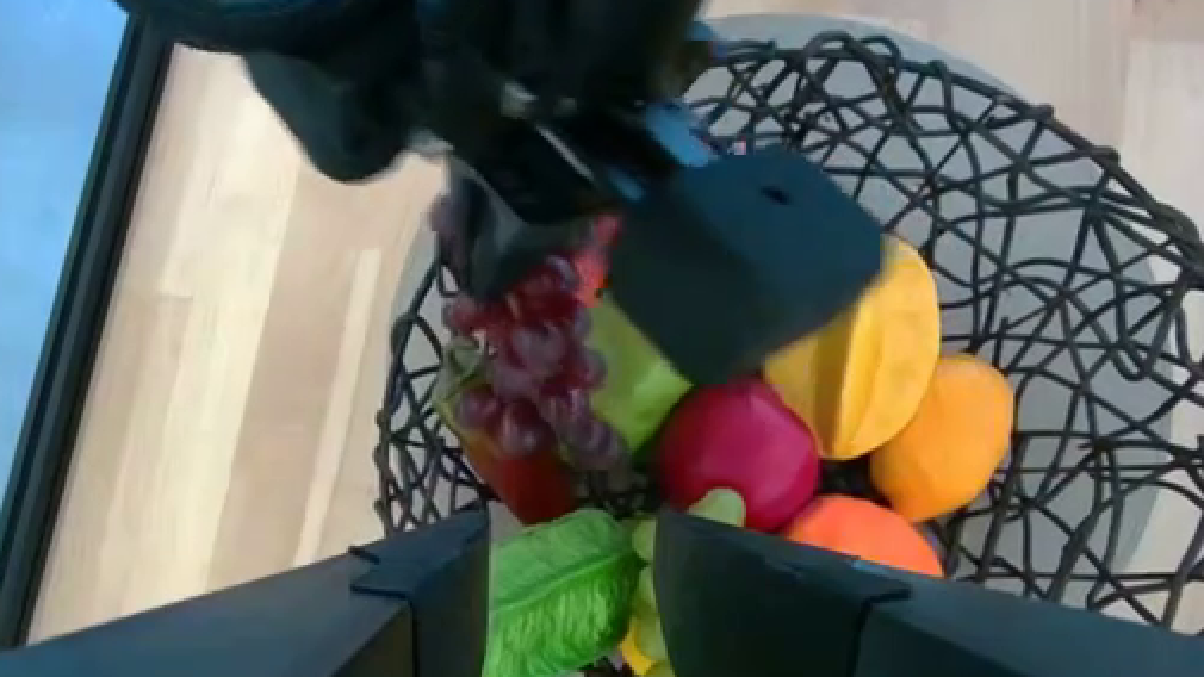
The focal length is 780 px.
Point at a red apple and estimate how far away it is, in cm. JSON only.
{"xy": [740, 446], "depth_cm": 31.6}
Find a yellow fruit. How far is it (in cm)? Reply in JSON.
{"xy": [849, 375], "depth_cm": 31.7}
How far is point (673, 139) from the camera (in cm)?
17.9
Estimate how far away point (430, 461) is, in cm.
32.7
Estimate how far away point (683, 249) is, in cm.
16.2
